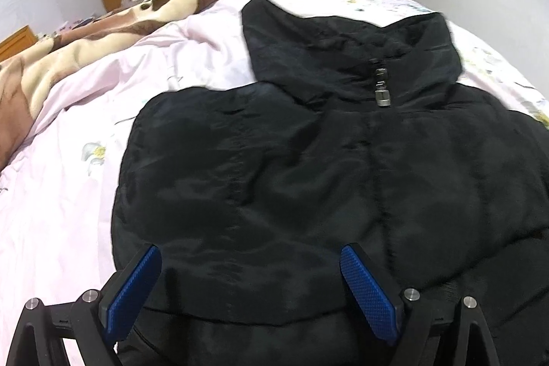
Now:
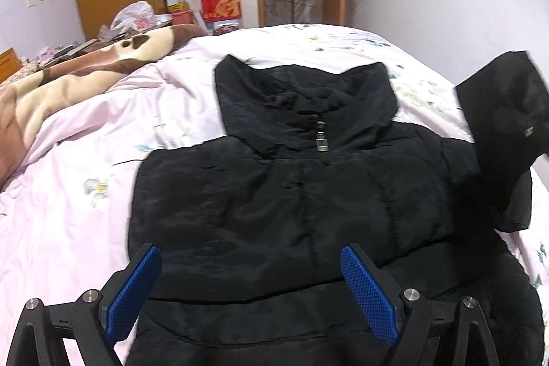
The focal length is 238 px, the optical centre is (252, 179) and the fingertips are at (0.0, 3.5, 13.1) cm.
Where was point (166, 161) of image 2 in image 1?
[170, 105]
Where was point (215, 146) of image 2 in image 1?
[242, 91]
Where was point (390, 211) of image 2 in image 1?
[481, 191]
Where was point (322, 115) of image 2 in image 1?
[381, 61]
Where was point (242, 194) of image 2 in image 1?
[282, 154]
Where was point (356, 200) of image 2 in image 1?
[442, 171]
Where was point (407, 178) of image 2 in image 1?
[494, 148]
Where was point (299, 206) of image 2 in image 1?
[368, 175]
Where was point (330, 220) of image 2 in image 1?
[411, 198]
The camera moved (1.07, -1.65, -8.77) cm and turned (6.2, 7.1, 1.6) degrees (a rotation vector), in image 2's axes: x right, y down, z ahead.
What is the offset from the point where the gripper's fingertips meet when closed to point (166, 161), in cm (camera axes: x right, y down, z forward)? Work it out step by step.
In image 1: (170, 105)
Lens distortion: small
Without the rotation = (170, 105) rotated by (-6.2, -7.1, -1.6) degrees = (136, 132)
Disparity in x = 136 - 166 = -30 px
Pixels from centre = 136 - 252 = -116 px
Depth = (focal length × move right - pixels from centre × move ahead) / disparity = (238 × 1.07 - (-116) × (-8.77)) / (-30) = (254.66 - 1017.32) / (-30) = -762.66 / (-30) = 25.4 cm
Right of the camera ≈ -9.8 cm
Down from the camera ≈ -2.0 cm
From the fingertips = (right, down, depth) - fingertips = (-9.8, -2.0, 25.4) - (0.0, 3.5, 13.1) = (-9.8, -5.5, 12.3) cm
Would the fingertips close on that exact spot? no
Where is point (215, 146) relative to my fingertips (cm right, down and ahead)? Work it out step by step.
In image 1: (242, 91)
Lens distortion: too large to triangulate
Depth ≈ 33.9 cm
Right of the camera = (x - centre x) × depth / focal length = (215 - 252) × 33.9 / 238 = -5.3 cm
Down from the camera = (y - centre y) × depth / focal length = (146 - 179) × 33.9 / 238 = -4.7 cm
From the fingertips = (right, down, depth) - fingertips = (-5.3, -4.7, 33.9) - (0.0, 3.5, 13.1) = (-5.3, -8.2, 20.8) cm
Would the fingertips close on that exact spot? no
